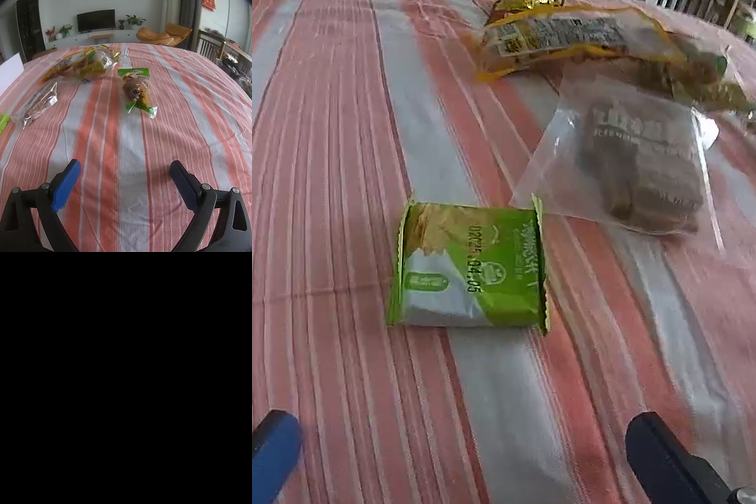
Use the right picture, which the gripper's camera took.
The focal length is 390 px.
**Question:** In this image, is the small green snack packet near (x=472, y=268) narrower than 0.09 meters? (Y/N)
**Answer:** Y

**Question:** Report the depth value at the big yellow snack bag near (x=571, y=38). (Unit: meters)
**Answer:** 0.205 meters

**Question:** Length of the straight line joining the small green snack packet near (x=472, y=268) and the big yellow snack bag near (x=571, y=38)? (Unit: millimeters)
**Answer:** 193 millimeters

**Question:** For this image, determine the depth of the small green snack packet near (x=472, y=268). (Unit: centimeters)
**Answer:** 13.1 centimeters

